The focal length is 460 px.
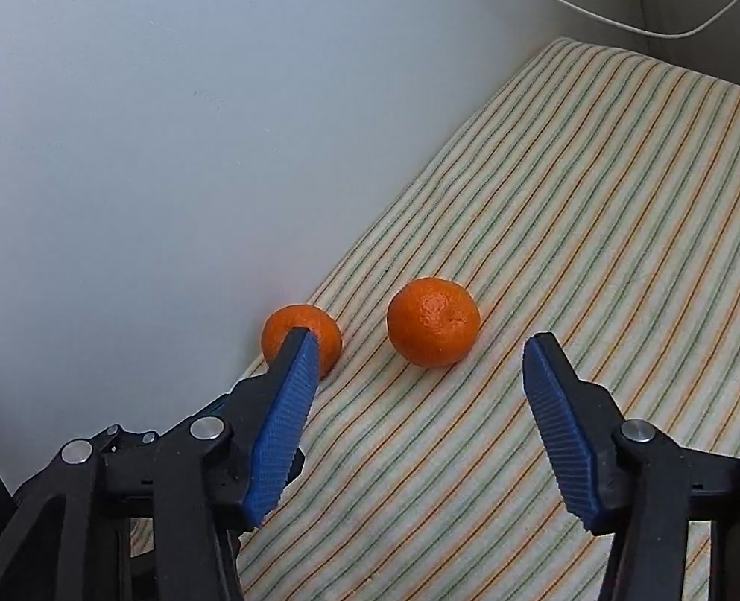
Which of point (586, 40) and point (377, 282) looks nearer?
point (377, 282)

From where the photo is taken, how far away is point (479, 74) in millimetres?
238

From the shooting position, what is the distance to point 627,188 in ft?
0.574

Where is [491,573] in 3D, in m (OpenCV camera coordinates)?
(0.040, 0.101, 0.141)

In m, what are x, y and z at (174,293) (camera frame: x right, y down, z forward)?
(-0.094, -0.001, 0.208)

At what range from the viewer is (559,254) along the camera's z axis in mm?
183

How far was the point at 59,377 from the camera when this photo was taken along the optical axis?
19.1 cm

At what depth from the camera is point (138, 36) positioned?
0.138m

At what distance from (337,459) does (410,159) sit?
0.531ft

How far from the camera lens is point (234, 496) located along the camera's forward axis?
0.230 feet

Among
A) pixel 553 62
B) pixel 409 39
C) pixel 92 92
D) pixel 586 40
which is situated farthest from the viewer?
pixel 586 40

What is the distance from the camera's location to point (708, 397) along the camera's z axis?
127 mm

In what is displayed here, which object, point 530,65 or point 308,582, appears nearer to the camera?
point 308,582

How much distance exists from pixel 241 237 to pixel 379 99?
0.097 m

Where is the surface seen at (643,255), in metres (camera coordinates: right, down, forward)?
(0.109, -0.015, 0.160)

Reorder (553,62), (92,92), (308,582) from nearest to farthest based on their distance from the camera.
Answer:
(92,92), (308,582), (553,62)

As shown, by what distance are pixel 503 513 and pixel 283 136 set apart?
0.182 metres

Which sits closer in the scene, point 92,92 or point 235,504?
point 235,504

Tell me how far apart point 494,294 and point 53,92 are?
0.200 meters

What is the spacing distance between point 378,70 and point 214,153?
3.53 inches

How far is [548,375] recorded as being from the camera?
9.7 cm

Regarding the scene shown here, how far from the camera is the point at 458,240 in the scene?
214 millimetres

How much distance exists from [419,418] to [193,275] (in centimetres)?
12.2
